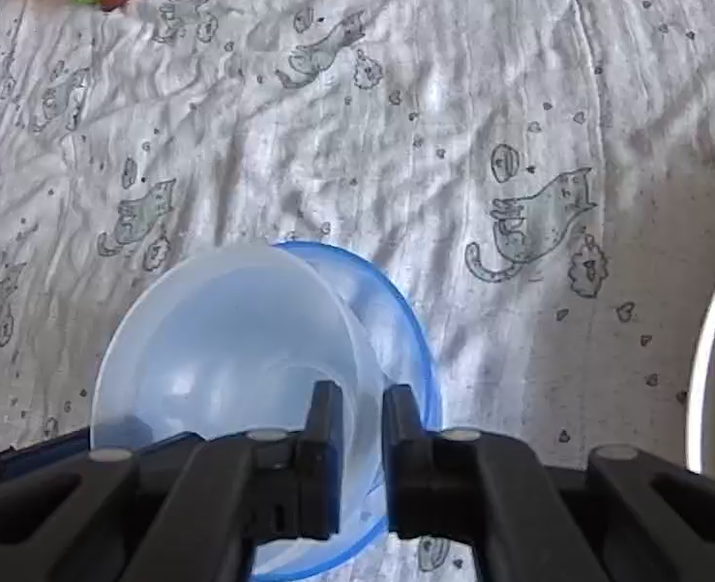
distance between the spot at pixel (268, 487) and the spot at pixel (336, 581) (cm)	14.7
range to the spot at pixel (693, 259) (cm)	21.0
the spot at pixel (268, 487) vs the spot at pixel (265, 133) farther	spot at pixel (265, 133)
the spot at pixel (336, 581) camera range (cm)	22.7
